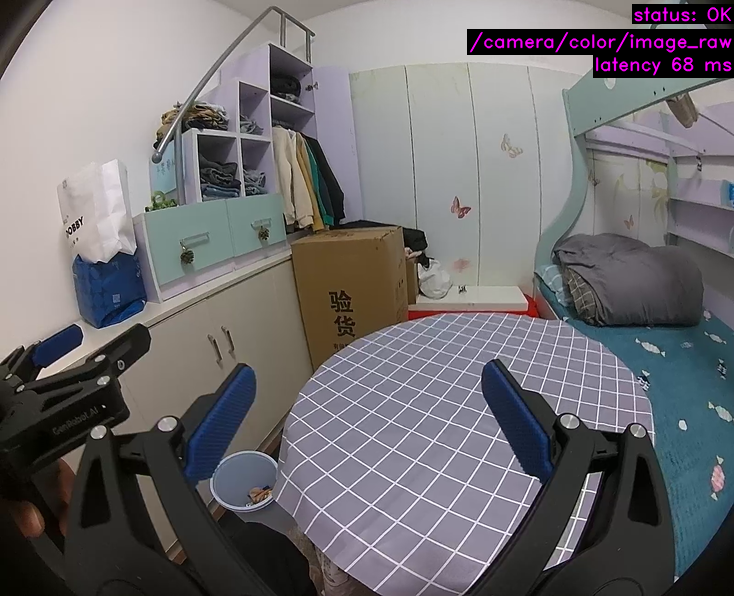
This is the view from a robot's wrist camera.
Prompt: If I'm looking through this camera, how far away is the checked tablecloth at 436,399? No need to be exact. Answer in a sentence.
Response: From the lens, the checked tablecloth at 436,399 is about 380 mm away.

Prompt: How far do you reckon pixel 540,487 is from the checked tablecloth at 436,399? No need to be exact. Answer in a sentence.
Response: Measured in 3D, the distance from pixel 540,487 to the checked tablecloth at 436,399 is 204 mm.

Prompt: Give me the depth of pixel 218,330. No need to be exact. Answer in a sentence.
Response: The camera sees pixel 218,330 at a depth of 862 mm.

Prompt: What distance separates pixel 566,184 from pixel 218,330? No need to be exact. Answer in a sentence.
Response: The Euclidean distance from pixel 566,184 to pixel 218,330 measures 1948 mm.

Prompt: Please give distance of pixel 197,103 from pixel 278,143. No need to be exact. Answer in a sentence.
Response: A string stretched from pixel 197,103 to pixel 278,143 would measure 504 mm.

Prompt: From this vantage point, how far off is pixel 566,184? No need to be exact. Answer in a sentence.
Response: Along the camera's viewing axis, pixel 566,184 is 1352 mm out.

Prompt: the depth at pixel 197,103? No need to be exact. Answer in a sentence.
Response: The depth of pixel 197,103 is 812 mm.

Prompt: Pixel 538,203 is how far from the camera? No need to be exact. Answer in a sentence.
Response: Seen from the camera, pixel 538,203 lies at a depth of 1455 mm.

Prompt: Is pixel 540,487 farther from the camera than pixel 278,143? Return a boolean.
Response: false

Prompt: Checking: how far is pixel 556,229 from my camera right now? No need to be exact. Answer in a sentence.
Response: The camera sees pixel 556,229 at a depth of 1443 mm.

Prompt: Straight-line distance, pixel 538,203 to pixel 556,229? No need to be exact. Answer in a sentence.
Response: The estimated distance from pixel 556,229 to pixel 538,203 is 196 mm.

